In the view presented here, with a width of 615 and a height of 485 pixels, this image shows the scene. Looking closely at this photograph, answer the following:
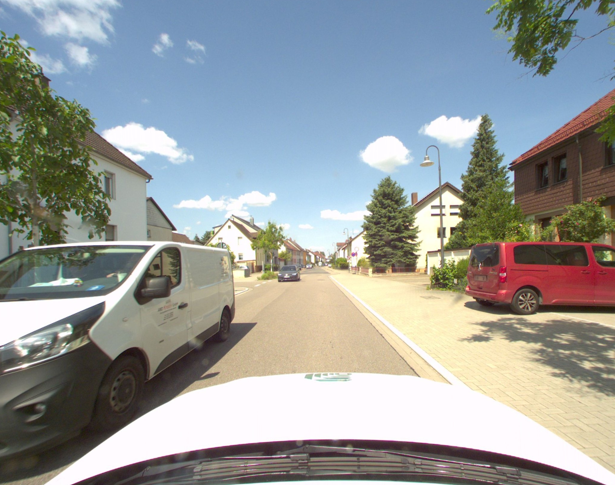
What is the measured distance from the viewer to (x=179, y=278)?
149 inches

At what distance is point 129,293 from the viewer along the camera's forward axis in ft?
10.7

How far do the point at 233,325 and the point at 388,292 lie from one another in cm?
952

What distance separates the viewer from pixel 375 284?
65.1 feet

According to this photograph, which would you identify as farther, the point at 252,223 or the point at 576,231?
the point at 252,223

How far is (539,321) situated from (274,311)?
282 inches

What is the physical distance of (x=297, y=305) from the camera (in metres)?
10.7

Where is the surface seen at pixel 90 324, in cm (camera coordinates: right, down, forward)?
(-210, 80, 292)

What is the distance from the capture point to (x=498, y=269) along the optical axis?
7.24m

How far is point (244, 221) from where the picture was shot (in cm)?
6383

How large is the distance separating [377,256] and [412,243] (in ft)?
13.4

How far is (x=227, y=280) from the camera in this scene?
20.7 feet

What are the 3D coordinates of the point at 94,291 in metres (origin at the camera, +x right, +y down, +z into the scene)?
(-2.21, 0.52, 3.15)

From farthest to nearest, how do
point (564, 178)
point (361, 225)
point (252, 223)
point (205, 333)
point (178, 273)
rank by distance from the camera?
1. point (252, 223)
2. point (361, 225)
3. point (564, 178)
4. point (205, 333)
5. point (178, 273)

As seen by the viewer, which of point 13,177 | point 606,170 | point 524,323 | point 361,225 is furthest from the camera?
point 361,225

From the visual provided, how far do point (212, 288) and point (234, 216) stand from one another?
60526 mm

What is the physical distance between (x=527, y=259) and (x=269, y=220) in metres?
30.6

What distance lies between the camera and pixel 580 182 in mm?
10526

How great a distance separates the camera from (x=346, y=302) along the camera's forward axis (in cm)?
1143

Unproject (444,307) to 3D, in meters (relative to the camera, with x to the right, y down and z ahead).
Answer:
(4.31, 2.01, 8.77)

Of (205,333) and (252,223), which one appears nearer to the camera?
(205,333)

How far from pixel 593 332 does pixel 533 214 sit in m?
10.3

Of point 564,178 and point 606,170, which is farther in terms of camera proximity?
point 564,178
